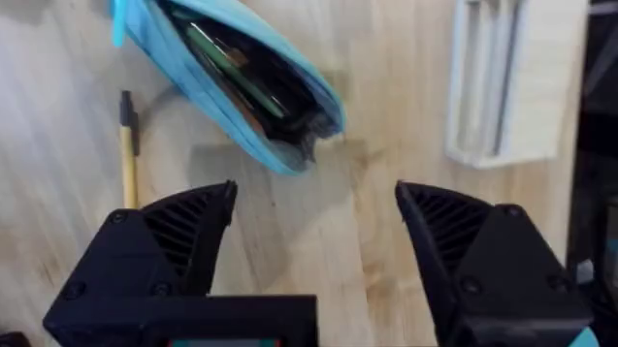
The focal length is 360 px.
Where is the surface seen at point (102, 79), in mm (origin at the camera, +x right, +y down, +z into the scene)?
(-195, -89, 336)

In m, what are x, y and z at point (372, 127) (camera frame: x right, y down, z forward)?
(0.072, -0.053, 0.407)

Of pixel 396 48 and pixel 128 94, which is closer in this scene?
pixel 128 94

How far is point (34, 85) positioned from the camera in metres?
0.326

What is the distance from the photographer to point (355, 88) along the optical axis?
0.389 meters

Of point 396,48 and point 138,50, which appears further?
point 396,48

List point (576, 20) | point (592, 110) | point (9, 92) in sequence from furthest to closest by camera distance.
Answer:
point (592, 110), point (576, 20), point (9, 92)

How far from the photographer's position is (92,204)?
0.366 m

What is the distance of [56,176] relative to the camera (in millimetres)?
352

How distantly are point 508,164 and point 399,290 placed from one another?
8.76 inches

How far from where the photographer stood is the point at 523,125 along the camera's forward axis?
38.6 centimetres

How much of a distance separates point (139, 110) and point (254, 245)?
191mm

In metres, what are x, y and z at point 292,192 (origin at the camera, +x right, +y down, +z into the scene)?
(-0.019, 0.022, 0.409)

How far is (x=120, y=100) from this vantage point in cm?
34.0

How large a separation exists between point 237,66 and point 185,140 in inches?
3.85

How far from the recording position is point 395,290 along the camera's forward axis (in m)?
0.480

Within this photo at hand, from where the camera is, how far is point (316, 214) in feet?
1.388

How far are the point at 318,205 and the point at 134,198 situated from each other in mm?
199

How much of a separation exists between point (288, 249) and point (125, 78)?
0.827ft

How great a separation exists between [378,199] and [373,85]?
5.40 inches

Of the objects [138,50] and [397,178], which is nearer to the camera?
[138,50]

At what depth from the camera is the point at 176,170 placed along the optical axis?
0.374 m

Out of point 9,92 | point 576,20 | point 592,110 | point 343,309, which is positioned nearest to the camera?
point 9,92
